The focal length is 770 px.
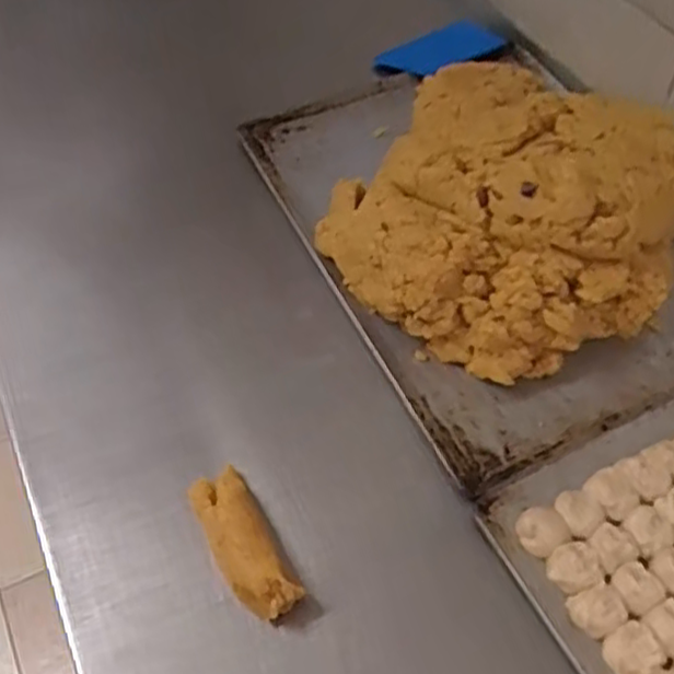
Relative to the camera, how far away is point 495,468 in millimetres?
552

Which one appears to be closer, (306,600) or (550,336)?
(306,600)

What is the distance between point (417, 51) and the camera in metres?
0.862

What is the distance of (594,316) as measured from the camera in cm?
60.4

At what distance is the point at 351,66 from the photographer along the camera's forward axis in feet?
4.168

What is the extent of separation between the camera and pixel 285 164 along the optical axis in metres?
0.787

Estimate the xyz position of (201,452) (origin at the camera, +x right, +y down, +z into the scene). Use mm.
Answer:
(-101, 86, 578)

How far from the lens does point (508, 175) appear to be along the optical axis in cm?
59.2

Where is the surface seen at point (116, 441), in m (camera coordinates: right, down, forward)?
(-0.165, 0.078, 0.583)

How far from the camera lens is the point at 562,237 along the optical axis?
574mm

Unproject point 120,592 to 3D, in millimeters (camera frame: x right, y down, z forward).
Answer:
(-143, 169, 511)

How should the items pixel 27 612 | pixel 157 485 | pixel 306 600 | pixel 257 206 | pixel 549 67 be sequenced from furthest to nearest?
pixel 27 612 > pixel 549 67 > pixel 257 206 > pixel 157 485 > pixel 306 600

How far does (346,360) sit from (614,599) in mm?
264

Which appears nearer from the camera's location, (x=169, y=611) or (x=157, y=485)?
(x=169, y=611)

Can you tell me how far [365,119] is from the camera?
0.823 metres

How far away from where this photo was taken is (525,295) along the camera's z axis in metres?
0.568

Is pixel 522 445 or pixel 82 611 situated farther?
pixel 522 445

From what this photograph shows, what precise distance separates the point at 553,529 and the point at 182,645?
0.826 feet

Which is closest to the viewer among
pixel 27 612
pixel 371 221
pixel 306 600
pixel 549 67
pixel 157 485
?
pixel 306 600

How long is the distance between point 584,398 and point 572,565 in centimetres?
15.2

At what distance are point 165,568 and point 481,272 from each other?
1.039ft

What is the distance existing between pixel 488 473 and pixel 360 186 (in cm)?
27.2

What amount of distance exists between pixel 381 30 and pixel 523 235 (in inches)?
26.52
